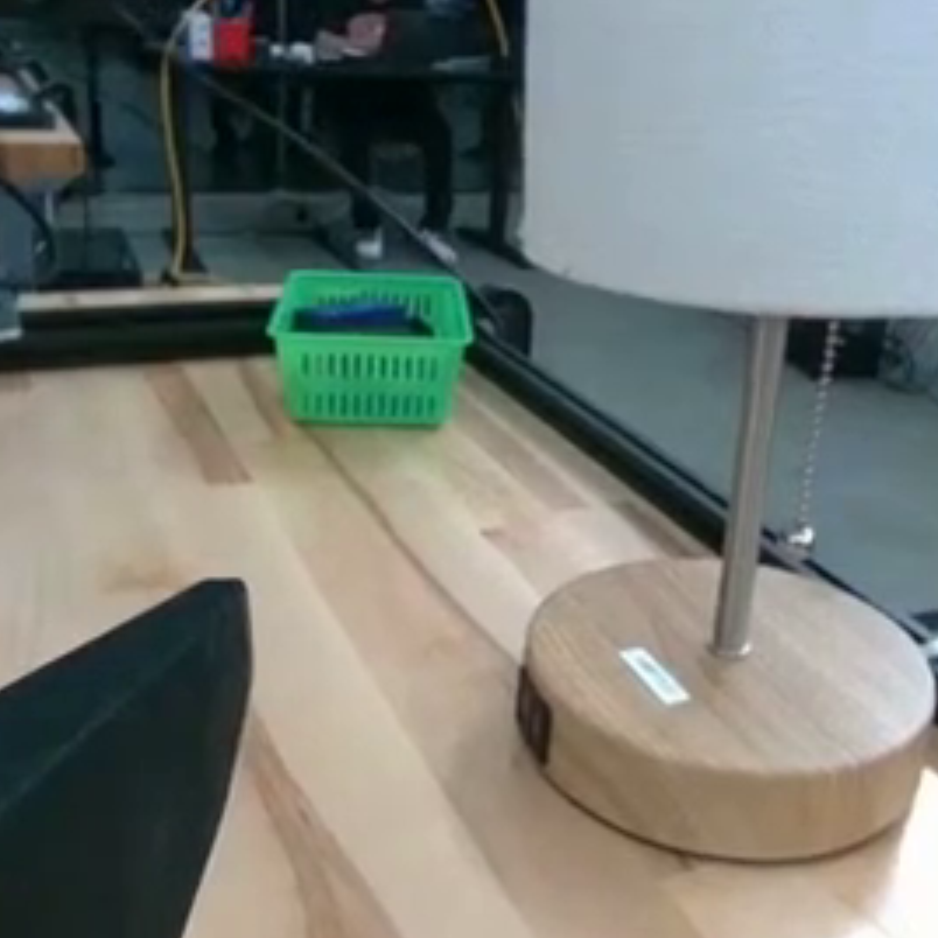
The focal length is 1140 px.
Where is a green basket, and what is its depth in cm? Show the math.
Position in the image: (362, 379)
Edges: (277, 345), (462, 353)
Apparent size = sqrt((462 - 277)^2 + (353 - 345)^2) = 185 px
Actual size: about 10.3 cm
Depth = focal length * actual size / apparent size = 1140 * 10.3 / 185 = 63.5 cm
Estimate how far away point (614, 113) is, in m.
0.279
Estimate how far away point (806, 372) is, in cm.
364.6
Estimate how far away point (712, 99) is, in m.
0.264
